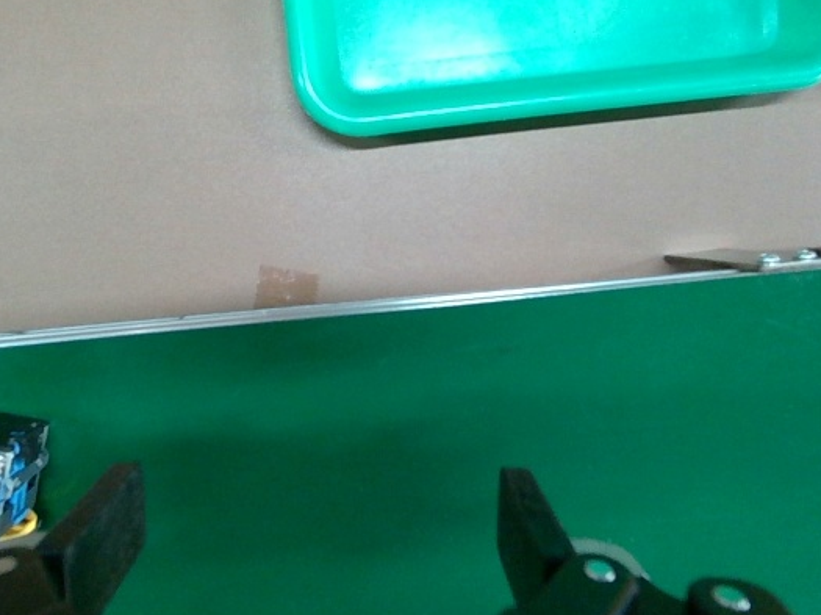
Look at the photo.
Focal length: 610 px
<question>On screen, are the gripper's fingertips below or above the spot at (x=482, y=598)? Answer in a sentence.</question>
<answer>The gripper's fingertips appear above the spot at (x=482, y=598) in the photo.</answer>
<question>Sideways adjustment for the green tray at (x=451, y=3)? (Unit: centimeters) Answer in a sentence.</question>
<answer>It's 5 centimeters to the right.</answer>
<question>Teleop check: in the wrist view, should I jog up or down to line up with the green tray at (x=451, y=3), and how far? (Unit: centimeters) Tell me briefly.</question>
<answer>Estimate: 17 centimeters up.</answer>
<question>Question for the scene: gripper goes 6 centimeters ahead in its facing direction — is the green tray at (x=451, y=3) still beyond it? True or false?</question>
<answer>true</answer>
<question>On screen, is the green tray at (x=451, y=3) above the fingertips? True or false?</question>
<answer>True.</answer>
